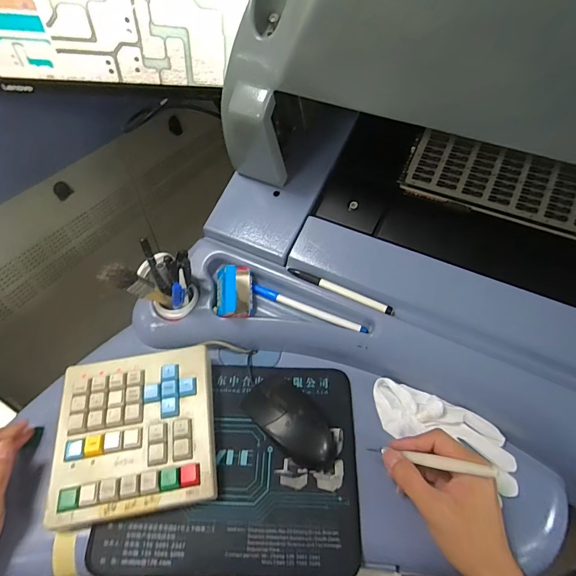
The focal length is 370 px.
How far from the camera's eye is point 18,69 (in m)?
0.489

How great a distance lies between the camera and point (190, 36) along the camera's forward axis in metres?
0.480

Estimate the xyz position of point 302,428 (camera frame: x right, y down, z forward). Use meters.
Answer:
(0.015, 0.145, 0.379)

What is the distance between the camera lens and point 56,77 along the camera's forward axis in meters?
0.503

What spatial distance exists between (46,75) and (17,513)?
53.4 cm

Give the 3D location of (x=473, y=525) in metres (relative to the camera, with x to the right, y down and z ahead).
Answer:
(0.152, 0.195, 0.301)

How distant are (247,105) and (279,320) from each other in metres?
0.244

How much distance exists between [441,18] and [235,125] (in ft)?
0.916

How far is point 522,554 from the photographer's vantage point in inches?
15.17

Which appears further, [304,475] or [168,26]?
[168,26]

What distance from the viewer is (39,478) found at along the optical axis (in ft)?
1.256

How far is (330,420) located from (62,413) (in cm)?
28.7

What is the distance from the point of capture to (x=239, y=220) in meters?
0.491

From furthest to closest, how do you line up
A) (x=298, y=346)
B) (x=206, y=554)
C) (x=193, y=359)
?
1. (x=298, y=346)
2. (x=193, y=359)
3. (x=206, y=554)

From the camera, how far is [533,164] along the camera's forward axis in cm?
43.8

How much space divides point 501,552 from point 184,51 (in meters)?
0.650

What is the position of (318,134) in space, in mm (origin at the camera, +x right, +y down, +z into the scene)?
(42, -212, 507)

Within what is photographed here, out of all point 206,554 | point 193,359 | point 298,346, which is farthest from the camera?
point 298,346

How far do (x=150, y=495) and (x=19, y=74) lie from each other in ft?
1.823

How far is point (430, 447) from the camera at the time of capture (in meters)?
0.334

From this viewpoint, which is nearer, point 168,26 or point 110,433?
point 110,433

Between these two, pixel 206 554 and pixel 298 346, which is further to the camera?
pixel 298 346

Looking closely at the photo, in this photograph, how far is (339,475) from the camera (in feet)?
1.236
